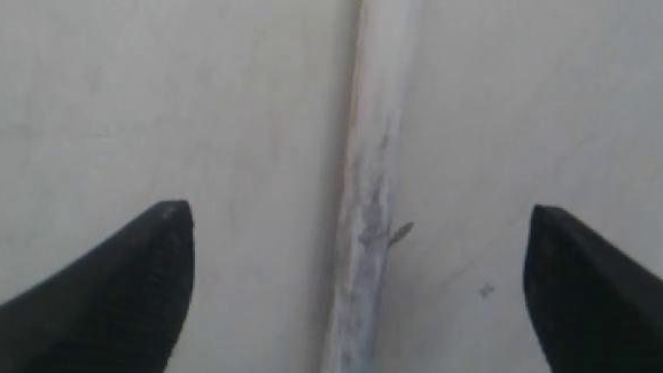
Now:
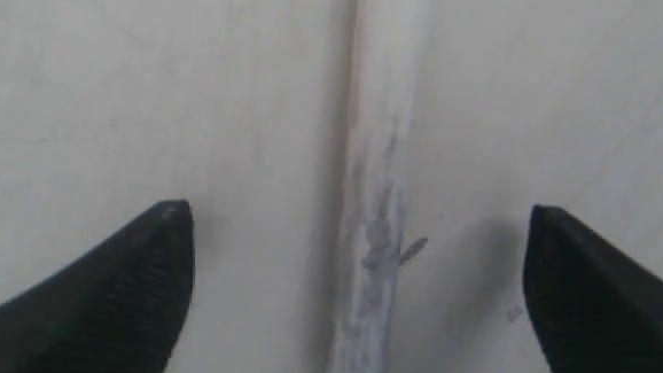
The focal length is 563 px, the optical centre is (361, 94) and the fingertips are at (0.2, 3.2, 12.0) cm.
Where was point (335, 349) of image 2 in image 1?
[334, 313]
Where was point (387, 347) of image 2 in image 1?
[378, 313]
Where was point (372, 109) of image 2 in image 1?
[368, 113]
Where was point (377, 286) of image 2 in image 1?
[370, 260]
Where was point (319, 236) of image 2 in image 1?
[322, 219]
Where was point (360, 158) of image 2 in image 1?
[358, 152]
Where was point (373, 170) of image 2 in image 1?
[368, 162]
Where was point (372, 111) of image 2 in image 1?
[368, 115]
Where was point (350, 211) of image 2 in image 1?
[349, 196]
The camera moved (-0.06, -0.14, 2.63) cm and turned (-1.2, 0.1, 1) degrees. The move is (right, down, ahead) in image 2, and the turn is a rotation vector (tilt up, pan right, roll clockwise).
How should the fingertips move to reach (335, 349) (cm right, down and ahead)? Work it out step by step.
Same point in image 1: (334, 313)
Lens distortion: small
Corrected for the turn = (334, 313) rotated by (1.2, -0.1, -1) degrees = (337, 300)
Shift in y = 300 − 349 = -49 px
Pixels from centre = 300 − 94 = 206 px
Depth = (focal length × move down − pixels from centre × move ahead) ÷ shift = (563 × (-0.14) − 206 × 2.63) ÷ (-49) = (-78.82 − 541.78) ÷ (-49) = -620.6 ÷ (-49) = 12.7 cm
Right of the camera = (x − centre x) × depth ÷ focal length = (335 − 361) × 12.7 ÷ 563 = -0.6 cm
Down from the camera = (y − centre y) × depth ÷ focal length = (349 − 94) × 12.7 ÷ 563 = 5.8 cm
Offset = (right, down, depth) − fingertips = (-0.6, 5.8, 12.7) − (0.2, 3.2, 12.0) = (-0.8, 2.6, 0.7) cm
Between the fingers? no
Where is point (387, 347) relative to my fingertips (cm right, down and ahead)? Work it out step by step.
Same point in image 1: (378, 313)
Lens distortion: small
Corrected for the turn = (378, 313) rotated by (1.2, -0.1, -1) degrees = (381, 299)
Shift in y = 299 − 347 = -48 px
Pixels from centre = 299 − 94 = 205 px
Depth = (focal length × move down − pixels from centre × move ahead) ÷ shift = (563 × (-0.14) − 205 × 2.63) ÷ (-48) = (-78.82 − 539.15) ÷ (-48) = -617.97 ÷ (-48) = 12.9 cm
Right of the camera = (x − centre x) × depth ÷ focal length = (387 − 361) × 12.9 ÷ 563 = 0.6 cm
Down from the camera = (y − centre y) × depth ÷ focal length = (347 − 94) × 12.9 ÷ 563 = 5.8 cm
Offset = (right, down, depth) − fingertips = (0.6, 5.8, 12.9) − (0.2, 3.2, 12.0) = (0.4, 2.6, 0.9) cm
Between the fingers? no
